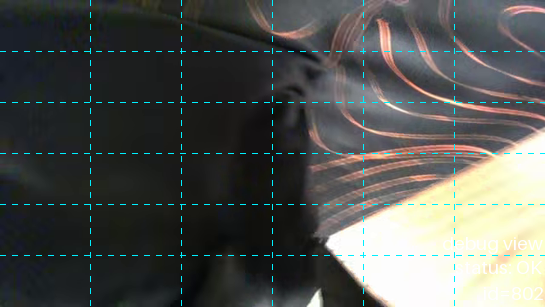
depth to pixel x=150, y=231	9.6 cm
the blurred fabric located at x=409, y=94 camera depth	10.8 cm
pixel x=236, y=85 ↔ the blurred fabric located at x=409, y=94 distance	6.8 cm
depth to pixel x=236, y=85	9.4 cm
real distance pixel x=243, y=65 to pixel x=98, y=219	7.1 cm
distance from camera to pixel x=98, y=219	9.2 cm
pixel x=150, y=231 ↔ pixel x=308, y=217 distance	5.8 cm
